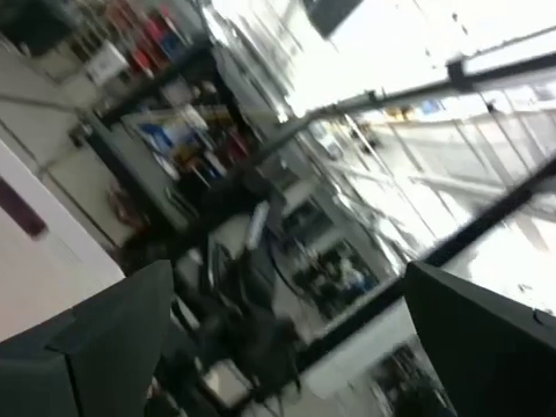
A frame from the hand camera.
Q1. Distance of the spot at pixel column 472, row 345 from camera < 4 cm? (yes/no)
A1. No

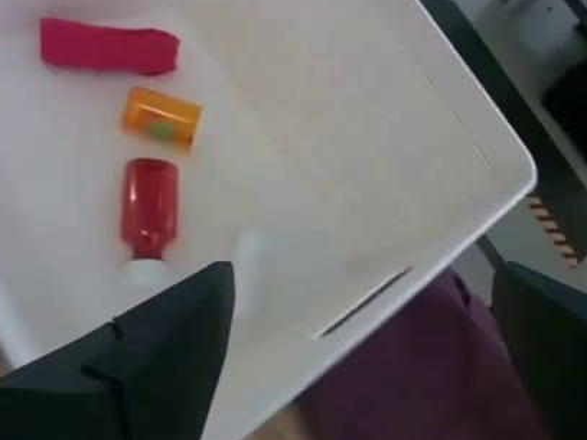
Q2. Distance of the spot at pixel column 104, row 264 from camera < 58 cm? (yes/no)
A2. Yes

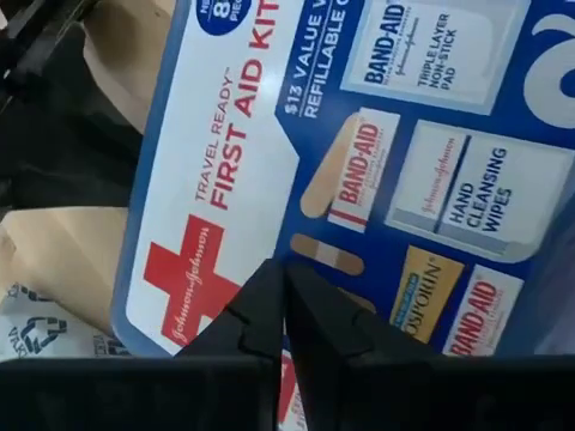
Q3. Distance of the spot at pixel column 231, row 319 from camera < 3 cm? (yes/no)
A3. No

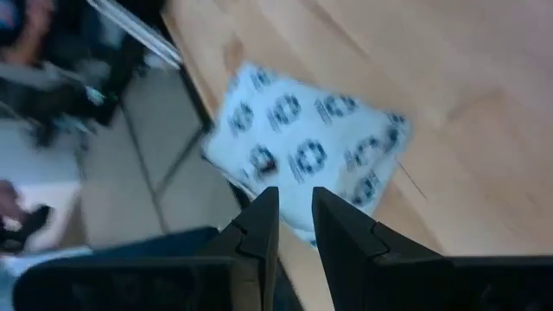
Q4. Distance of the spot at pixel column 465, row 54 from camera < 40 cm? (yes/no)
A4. Yes

